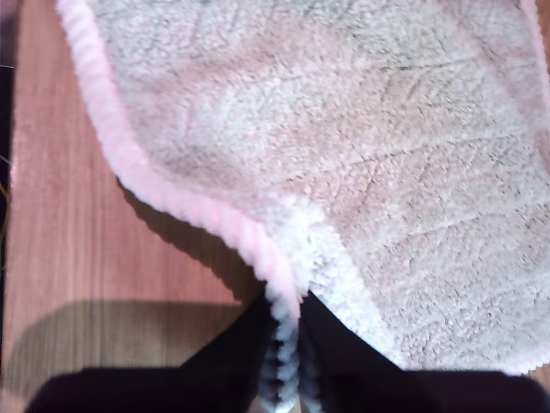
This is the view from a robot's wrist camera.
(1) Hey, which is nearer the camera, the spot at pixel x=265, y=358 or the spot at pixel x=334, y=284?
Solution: The spot at pixel x=265, y=358.
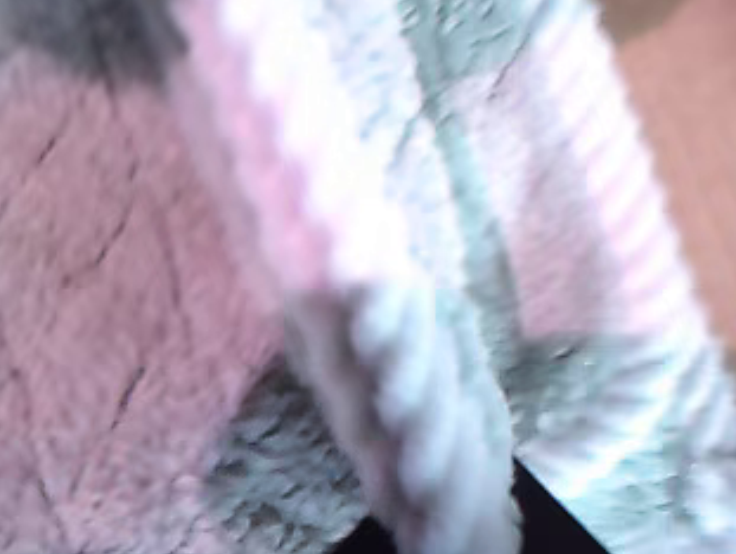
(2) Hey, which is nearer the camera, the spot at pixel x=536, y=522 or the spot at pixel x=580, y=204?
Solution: The spot at pixel x=536, y=522.
